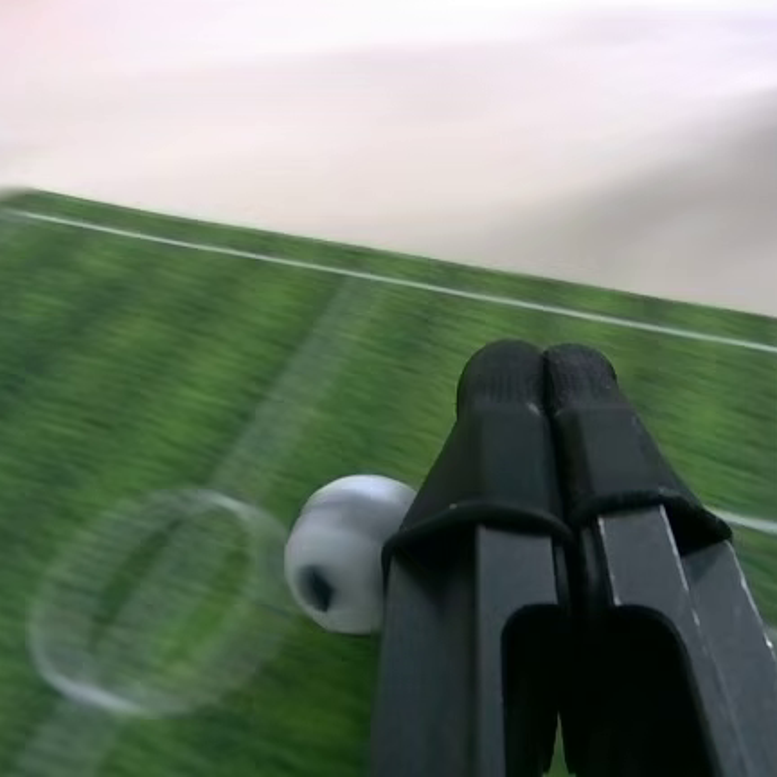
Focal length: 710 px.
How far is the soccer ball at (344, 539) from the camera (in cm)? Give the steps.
True span ≈ 2.3 cm
Endpoints: (322, 625), (361, 476)
Span in the image = √((361 - 322)² + (625 - 476)²) = 154 px
Depth = focal length × true span / span in the image = 710 × 2.3 / 154 = 10.6 cm
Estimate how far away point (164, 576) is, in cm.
12.3
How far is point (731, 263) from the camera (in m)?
0.195
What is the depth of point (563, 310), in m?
0.177
